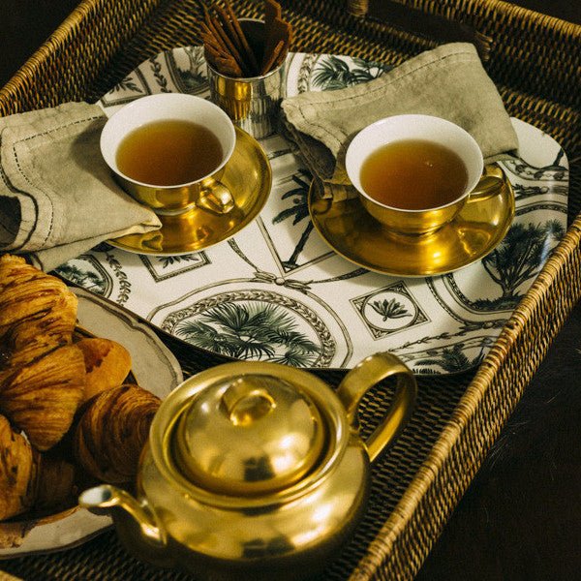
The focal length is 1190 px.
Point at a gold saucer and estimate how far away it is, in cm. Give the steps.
Pixel: (423, 247)
Endpoints: (324, 239), (510, 224)
Size in the image = sqrt((510 - 324)^2 + (239 - 224)^2) = 187 px
Physical size ≈ 14.6 cm
Depth = focal length * physical size / size in the image = 1190 * 14.6 / 187 = 92.9 cm
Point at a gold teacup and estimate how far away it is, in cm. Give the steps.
Pixel: (417, 171)
Endpoints: (347, 169), (481, 172)
Size in the image = sqrt((481 - 347)^2 + (172 - 169)^2) = 134 px
Physical size ≈ 10.6 cm
Depth = focal length * physical size / size in the image = 1190 * 10.6 / 134 = 94.1 cm
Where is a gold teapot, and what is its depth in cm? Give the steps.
Pixel: (254, 469)
Endpoints: (120, 535), (413, 393)
Size in the image = sqrt((413 - 120)^2 + (535 - 393)^2) = 326 px
Physical size ≈ 19.3 cm
Depth = focal length * physical size / size in the image = 1190 * 19.3 / 326 = 70.5 cm
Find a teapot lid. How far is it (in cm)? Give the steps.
Pixel: (249, 436)
Endpoints: (171, 445), (322, 424)
Size in the image = sqrt((322 - 171)^2 + (445 - 424)^2) = 152 px
Physical size ≈ 9.0 cm
Depth = focal length * physical size / size in the image = 1190 * 9.0 / 152 = 70.5 cm
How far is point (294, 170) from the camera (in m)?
1.002
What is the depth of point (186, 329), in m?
0.892
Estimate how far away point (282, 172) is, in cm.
99.9
